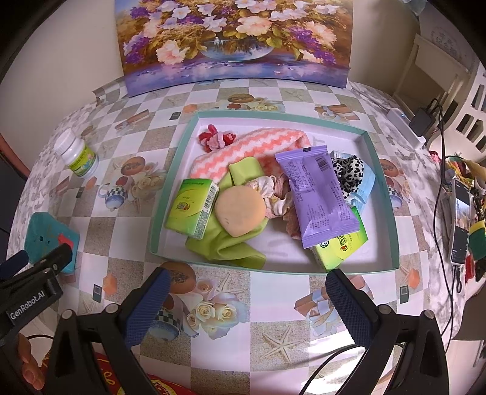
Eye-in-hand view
If a line-scan sensor read this frame column by column starting from the left edge, which would it capture first, the purple packet near 322,194 or the round tan sponge?
The round tan sponge
So that the arms' paths don't cross, which object should the right-hand arm in the image handle, the purple packet near 322,194 or the round tan sponge?
The purple packet
